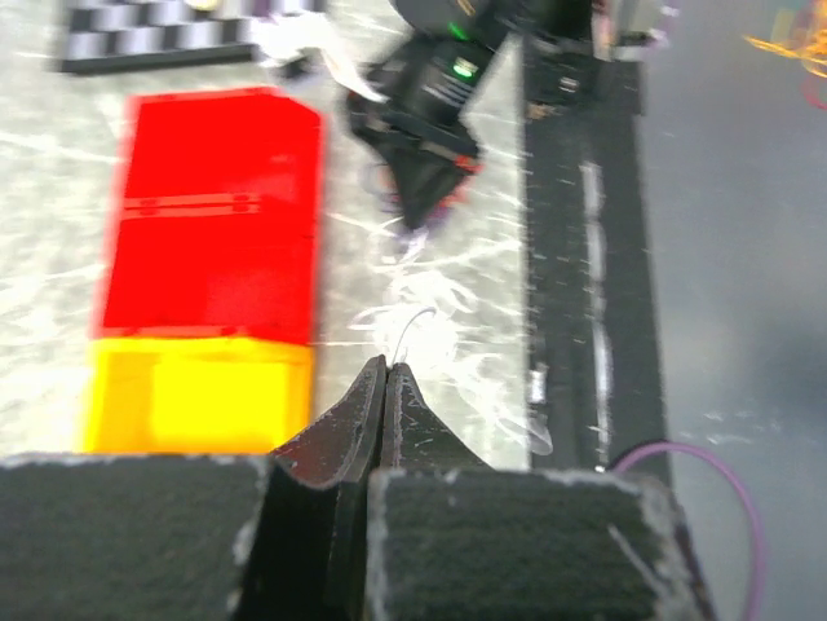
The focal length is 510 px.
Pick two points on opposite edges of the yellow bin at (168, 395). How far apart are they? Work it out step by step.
True size ≈ 18.5 cm
Opposite edges: (91, 395), (310, 395)
Apparent size = 310 - 91 = 219 px
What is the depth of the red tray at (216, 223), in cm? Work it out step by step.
True size ≈ 18.3 cm
Opposite edges: (118, 209), (318, 220)
Apparent size = √((318 - 118)² + (220 - 209)²) = 200 px
Depth = focal length × true size / apparent size = 510 × 18.3 / 200 = 46.7 cm
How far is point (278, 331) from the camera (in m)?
0.448
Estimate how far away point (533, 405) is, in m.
0.463
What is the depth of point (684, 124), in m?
0.508
